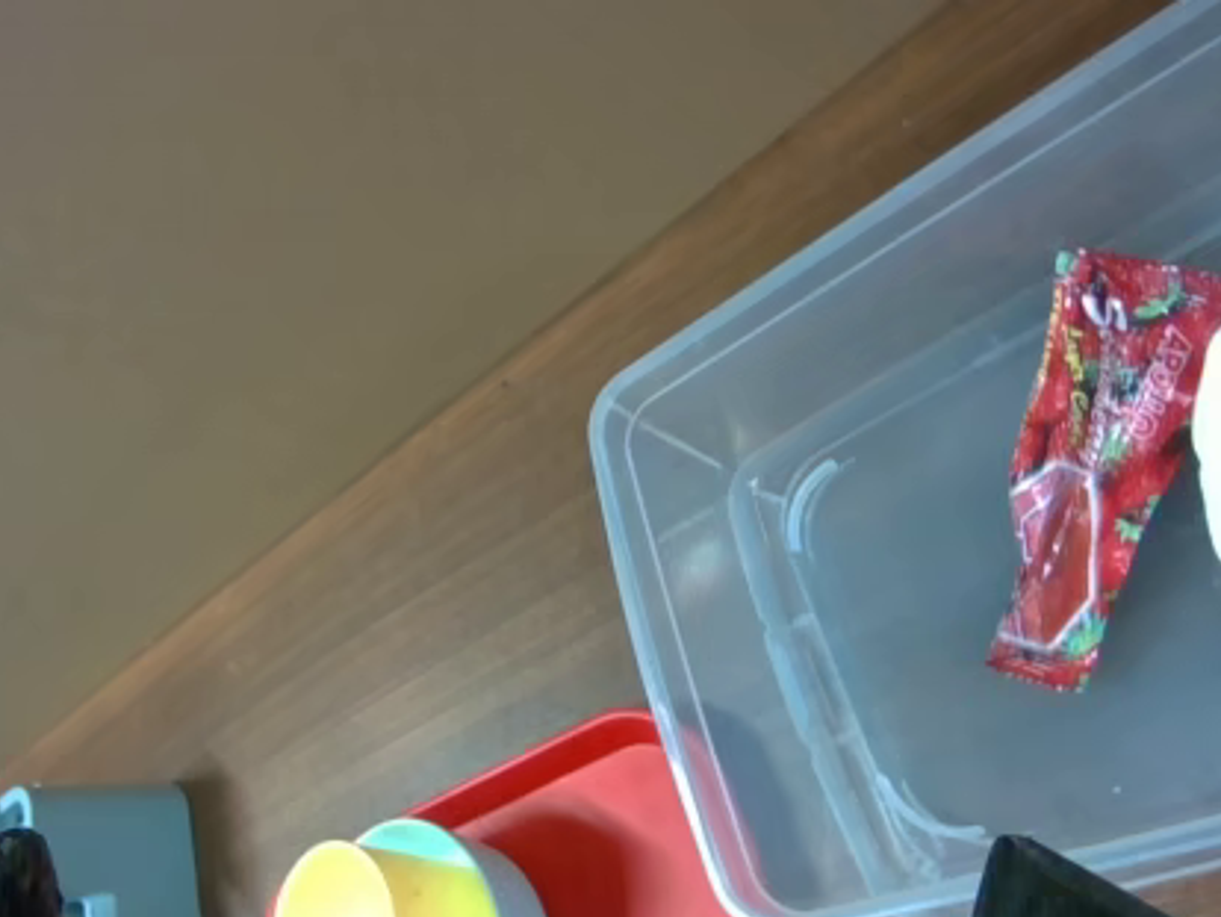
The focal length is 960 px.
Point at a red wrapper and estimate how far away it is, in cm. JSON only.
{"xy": [1136, 314], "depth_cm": 28.9}
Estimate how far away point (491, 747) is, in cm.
46.3
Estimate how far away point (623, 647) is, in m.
0.425
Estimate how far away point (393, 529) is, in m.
0.546
